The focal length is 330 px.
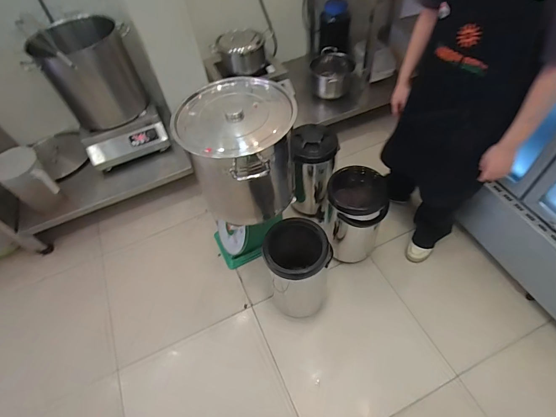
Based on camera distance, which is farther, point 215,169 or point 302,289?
point 302,289

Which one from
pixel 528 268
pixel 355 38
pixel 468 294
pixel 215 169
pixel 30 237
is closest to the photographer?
pixel 215 169

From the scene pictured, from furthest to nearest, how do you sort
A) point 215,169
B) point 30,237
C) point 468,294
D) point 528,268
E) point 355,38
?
point 355,38 → point 30,237 → point 468,294 → point 528,268 → point 215,169

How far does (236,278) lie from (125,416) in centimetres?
67.6

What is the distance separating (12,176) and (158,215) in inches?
26.57

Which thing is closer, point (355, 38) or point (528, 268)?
point (528, 268)

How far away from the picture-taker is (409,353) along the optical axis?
137.0 cm

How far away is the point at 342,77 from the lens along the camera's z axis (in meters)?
1.875

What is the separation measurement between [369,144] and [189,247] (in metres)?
1.359

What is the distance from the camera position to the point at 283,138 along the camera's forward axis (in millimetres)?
1066

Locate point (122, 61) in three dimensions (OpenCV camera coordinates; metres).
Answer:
(-0.735, -0.695, 1.544)

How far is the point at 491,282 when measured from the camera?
142.8 cm

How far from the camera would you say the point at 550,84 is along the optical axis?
76.7cm

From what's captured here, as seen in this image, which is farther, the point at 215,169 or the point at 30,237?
the point at 30,237

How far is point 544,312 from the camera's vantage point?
52.16 inches

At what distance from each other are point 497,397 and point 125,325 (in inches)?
58.87

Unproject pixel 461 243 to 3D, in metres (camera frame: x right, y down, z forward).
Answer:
(0.829, 0.157, 1.478)

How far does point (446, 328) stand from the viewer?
4.707 feet

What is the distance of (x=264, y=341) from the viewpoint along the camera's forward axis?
1.383 metres

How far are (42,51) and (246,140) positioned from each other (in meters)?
0.993

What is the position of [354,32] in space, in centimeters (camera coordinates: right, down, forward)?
(49.1, -112.9, 208.9)

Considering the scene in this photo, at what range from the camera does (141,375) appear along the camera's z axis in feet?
4.384

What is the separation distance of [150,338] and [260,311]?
48.2cm
